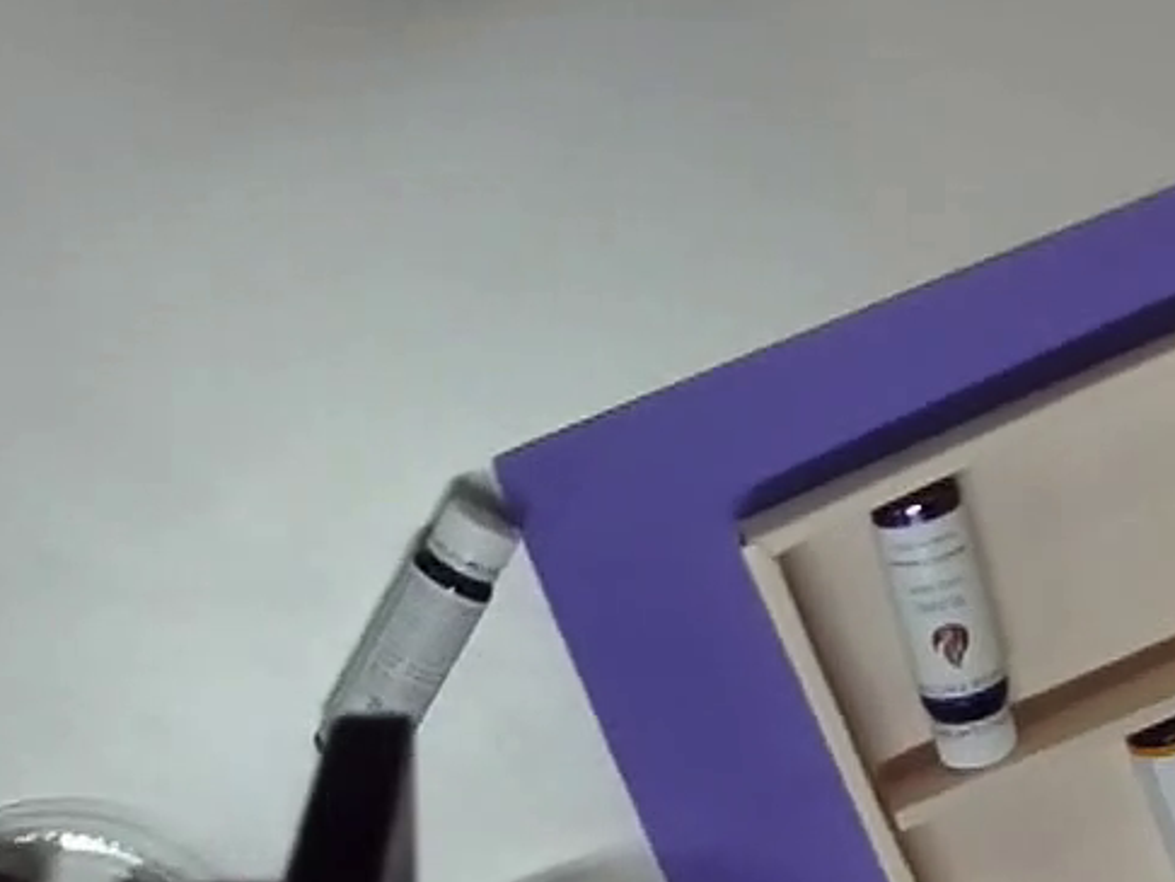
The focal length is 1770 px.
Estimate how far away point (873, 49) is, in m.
0.453
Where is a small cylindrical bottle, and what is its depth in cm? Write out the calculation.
Pixel: (917, 523)
Opposite edges: (910, 493), (990, 765)
Span in pixels = √((990 - 910)² + (765 - 493)²) = 284 px
Real span ≈ 7.8 cm
Distance = focal length · real span / span in pixels = 1770 · 7.8 / 284 = 48.6 cm
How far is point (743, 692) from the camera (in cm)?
49.7
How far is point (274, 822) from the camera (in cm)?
50.5
